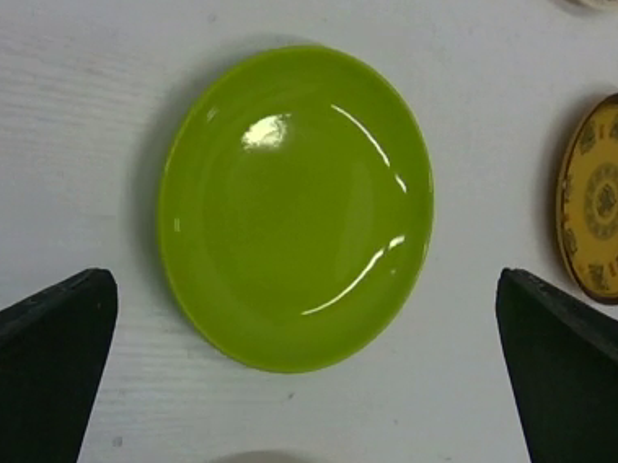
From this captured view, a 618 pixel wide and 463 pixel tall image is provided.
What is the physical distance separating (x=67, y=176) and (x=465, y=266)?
22.8 centimetres

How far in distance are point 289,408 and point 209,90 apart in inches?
6.16

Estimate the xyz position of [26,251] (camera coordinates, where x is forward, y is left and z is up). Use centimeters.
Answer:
(23.9, 10.5, -0.7)

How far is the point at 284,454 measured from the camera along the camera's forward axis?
0.32 metres

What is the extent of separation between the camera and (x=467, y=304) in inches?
14.85

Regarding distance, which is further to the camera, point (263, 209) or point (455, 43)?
point (455, 43)

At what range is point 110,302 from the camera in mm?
151

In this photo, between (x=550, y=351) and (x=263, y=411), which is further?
(x=263, y=411)

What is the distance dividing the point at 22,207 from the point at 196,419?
11.9 cm

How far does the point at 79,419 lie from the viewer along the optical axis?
0.13m

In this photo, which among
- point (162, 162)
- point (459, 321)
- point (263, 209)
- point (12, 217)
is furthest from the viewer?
point (459, 321)

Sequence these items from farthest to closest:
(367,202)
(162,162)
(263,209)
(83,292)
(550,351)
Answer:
(367,202) → (263,209) → (162,162) → (83,292) → (550,351)

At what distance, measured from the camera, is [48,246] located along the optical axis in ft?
0.80

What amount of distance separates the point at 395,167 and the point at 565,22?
175 millimetres

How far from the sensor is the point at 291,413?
0.31 meters

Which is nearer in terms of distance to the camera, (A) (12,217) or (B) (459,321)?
(A) (12,217)

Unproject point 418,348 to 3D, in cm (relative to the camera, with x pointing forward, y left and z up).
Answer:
(35.8, -6.2, -6.5)

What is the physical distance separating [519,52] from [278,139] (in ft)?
0.60

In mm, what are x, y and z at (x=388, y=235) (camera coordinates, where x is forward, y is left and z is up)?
(331, -42, -2)

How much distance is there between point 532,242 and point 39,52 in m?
0.31

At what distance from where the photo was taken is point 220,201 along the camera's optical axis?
0.909 ft

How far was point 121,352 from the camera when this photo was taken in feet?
0.87

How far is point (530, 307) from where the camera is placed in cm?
12.5
